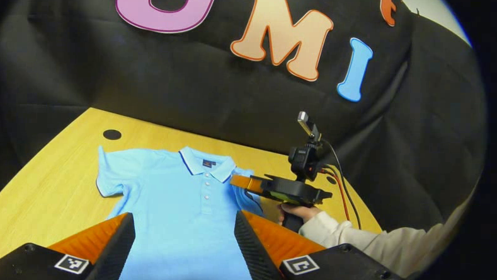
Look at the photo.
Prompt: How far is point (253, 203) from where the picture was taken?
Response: 46 centimeters.

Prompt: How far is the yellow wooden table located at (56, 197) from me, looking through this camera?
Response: 22 centimeters.

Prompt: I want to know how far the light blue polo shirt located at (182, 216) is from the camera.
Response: 34 centimeters.

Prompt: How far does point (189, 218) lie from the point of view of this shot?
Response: 34 centimeters.

